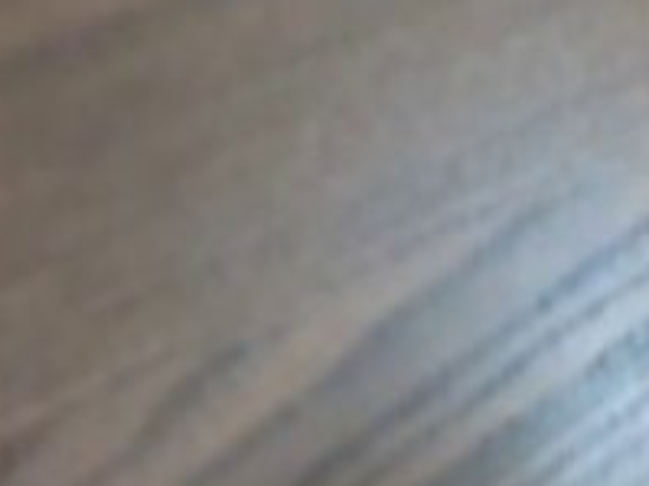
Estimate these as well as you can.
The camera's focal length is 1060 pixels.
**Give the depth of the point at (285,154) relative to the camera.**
It's 27.3 cm away.

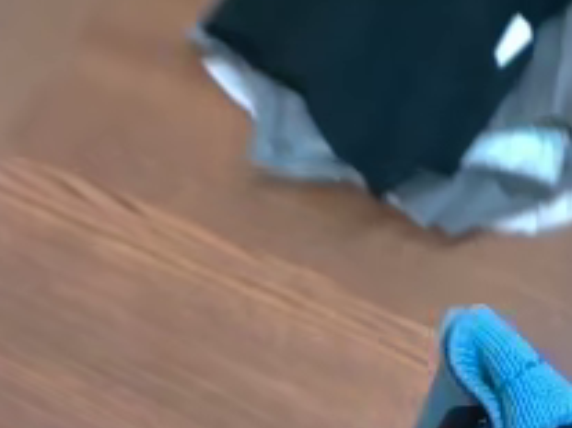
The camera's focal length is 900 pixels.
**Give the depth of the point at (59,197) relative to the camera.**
It's 67.9 cm away.

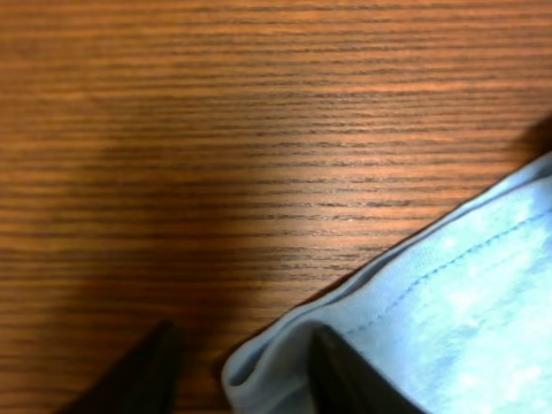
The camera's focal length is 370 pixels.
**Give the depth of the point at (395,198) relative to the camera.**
It's 10.5 cm away.

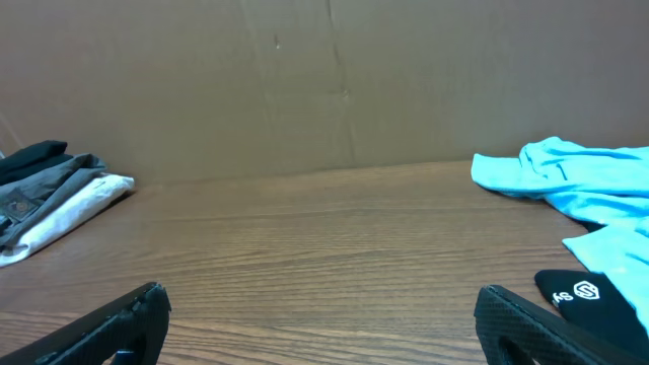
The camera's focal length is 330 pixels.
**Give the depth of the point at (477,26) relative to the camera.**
It's 50.1 cm away.

